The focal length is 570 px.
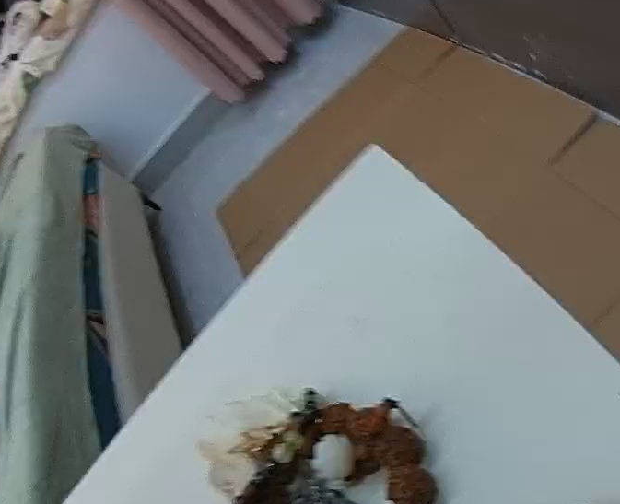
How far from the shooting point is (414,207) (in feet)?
0.958

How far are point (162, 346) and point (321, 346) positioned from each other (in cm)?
75.4

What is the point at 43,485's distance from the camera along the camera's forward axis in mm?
511

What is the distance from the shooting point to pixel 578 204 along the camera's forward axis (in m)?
0.746

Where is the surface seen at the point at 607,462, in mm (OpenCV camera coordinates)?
(99, 68, 161)

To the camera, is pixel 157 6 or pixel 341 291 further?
pixel 157 6

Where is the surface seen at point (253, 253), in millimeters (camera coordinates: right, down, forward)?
(-122, 2, 1233)

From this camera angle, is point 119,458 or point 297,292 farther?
point 119,458

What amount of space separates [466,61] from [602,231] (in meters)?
0.555

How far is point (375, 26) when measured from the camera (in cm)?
145.5

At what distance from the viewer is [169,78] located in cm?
167.6

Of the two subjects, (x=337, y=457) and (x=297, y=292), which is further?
(x=297, y=292)

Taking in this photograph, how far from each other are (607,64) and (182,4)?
1120mm

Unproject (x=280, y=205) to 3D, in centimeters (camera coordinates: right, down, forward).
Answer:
(-6.6, -10.2, 125.6)

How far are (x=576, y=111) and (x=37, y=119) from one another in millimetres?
1458

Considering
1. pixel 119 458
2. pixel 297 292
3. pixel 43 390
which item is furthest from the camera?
pixel 43 390

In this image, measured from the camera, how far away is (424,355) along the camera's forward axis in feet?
0.788

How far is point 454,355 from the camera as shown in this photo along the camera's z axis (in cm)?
22.9

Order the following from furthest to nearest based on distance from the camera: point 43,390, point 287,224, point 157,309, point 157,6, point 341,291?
point 157,6
point 287,224
point 157,309
point 43,390
point 341,291

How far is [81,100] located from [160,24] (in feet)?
1.213

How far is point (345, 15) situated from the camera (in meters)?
1.618

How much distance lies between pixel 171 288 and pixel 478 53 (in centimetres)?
90.0

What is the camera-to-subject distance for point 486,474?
19.1 cm
